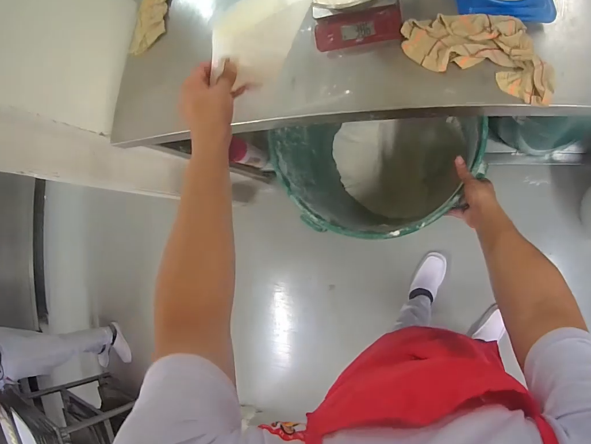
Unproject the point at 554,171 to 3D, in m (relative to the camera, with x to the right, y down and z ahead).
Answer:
(0.911, -0.168, 0.992)

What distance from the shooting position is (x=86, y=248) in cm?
210.3

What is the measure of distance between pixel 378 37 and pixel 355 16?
0.056m

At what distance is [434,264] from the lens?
3.870ft

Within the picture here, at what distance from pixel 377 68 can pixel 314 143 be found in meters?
0.395

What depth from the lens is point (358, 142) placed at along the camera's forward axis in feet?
3.361

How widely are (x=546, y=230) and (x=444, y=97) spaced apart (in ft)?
3.366

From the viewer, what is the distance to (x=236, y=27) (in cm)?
39.6

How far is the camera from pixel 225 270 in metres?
0.395

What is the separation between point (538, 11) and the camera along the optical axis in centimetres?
38.0

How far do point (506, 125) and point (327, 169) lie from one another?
23.57 inches

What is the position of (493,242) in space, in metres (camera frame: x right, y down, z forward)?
(0.281, 0.034, 0.447)

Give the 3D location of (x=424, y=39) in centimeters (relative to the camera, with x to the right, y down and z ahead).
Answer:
(19.6, -28.4, 46.8)

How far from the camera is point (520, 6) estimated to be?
15.25 inches

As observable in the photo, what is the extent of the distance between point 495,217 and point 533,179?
80.6 centimetres

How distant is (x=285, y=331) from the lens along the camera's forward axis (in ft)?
4.973

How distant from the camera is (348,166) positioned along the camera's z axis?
1.030 m
